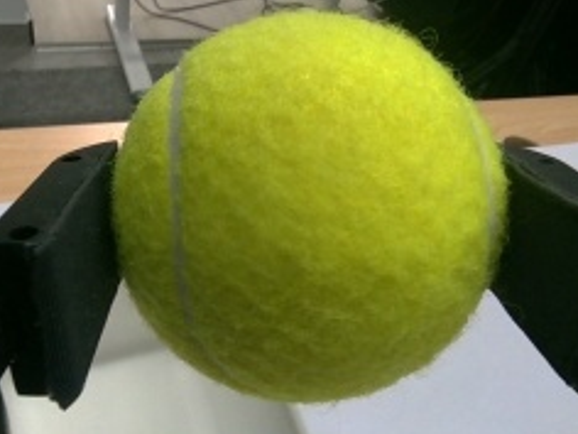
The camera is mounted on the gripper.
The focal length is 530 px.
Operator: The point at (532, 50) — depth?
a: 4.03m
b: 2.50m
c: 1.55m
d: 0.96m
Robot: c
Operator: What's the z-distance of the point at (42, 121) from the camera?
a: 1.39m
b: 0.80m
Robot: a
Operator: Depth difference? the point at (11, 118) vs. the point at (495, 317).
a: 1.02m
b: 2.16m
Robot: a
Operator: the point at (486, 74) vs the point at (25, 270), which is further away
a: the point at (486, 74)
b: the point at (25, 270)
Robot: a
Operator: depth of the point at (116, 87)
a: 1.57m
b: 7.16m
c: 4.32m
d: 2.60m
Robot: a
